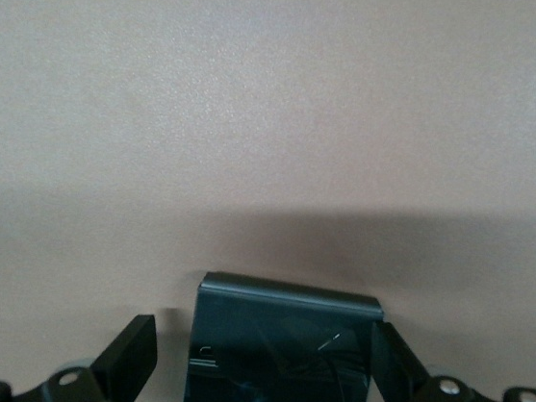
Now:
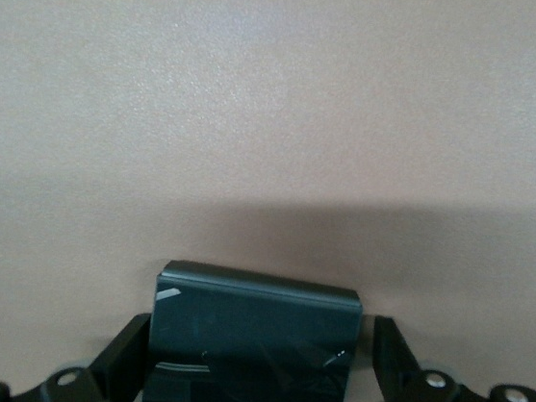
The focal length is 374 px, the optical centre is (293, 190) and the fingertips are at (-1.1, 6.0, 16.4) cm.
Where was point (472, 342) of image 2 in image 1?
[478, 342]
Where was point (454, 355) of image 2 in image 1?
[462, 354]
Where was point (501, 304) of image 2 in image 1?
[505, 305]
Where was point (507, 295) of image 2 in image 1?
[510, 297]
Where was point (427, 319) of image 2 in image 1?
[437, 320]
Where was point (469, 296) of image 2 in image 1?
[474, 298]
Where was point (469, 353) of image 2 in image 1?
[475, 352]
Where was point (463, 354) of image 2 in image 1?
[470, 353]
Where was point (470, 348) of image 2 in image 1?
[476, 347]
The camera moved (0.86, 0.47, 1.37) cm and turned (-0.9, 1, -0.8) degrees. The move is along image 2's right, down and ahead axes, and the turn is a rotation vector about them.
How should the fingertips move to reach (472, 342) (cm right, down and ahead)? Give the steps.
In image 1: (478, 342)
Lens distortion: small
Corrected for the turn = (478, 342) rotated by (0.9, -1, 0.8) degrees = (467, 336)
Parallax in y = 336 - 342 = -6 px, too small to triangulate
Estimated depth ~ 14.5 cm
Right of the camera = (x - centre x) * depth / focal length = (472 - 293) * 14.5 / 374 = 6.9 cm
Down from the camera = (y - centre y) * depth / focal length = (342 - 190) * 14.5 / 374 = 5.9 cm
From the fingertips = (right, down, depth) - fingertips = (6.9, 5.9, 14.5) - (-1.1, 6.0, 16.4) = (8.0, -0.1, -1.9) cm
Between the fingers? no
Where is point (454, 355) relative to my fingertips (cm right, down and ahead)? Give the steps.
In image 1: (462, 354)
Lens distortion: small
Corrected for the turn = (462, 354) rotated by (0.9, -1, 0.8) degrees = (451, 348)
Parallax in y = 348 - 355 = -7 px, too small to triangulate
Estimated depth ~ 14.6 cm
Right of the camera = (x - centre x) * depth / focal length = (454 - 293) * 14.6 / 374 = 6.3 cm
Down from the camera = (y - centre y) * depth / focal length = (355 - 190) * 14.6 / 374 = 6.4 cm
From the fingertips = (right, down, depth) - fingertips = (6.3, 6.4, 14.6) - (-1.1, 6.0, 16.4) = (7.4, 0.4, -1.8) cm
Between the fingers? no
